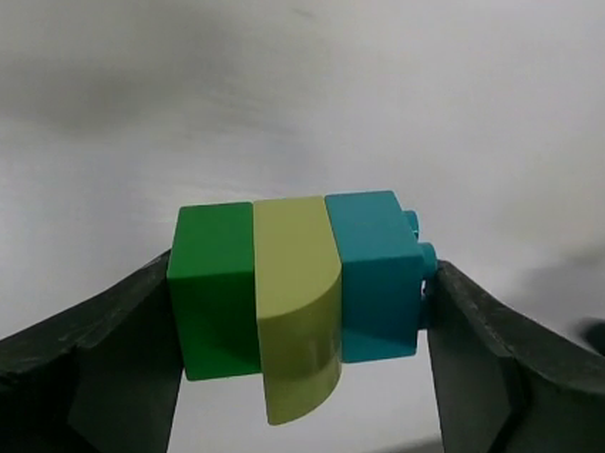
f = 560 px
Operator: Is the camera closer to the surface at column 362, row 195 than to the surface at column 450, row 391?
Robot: no
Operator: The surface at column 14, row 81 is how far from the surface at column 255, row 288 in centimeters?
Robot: 10.1 cm
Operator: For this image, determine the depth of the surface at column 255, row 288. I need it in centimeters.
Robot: 11.7 cm
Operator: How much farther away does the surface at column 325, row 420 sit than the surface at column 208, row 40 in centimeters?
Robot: 12.4 cm
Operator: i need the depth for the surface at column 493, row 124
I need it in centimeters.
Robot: 25.9 cm
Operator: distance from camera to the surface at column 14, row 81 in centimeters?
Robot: 16.2 cm
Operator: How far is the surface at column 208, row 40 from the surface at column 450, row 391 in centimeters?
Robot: 13.0 cm
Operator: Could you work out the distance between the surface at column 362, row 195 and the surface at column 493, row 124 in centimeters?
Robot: 14.5 cm
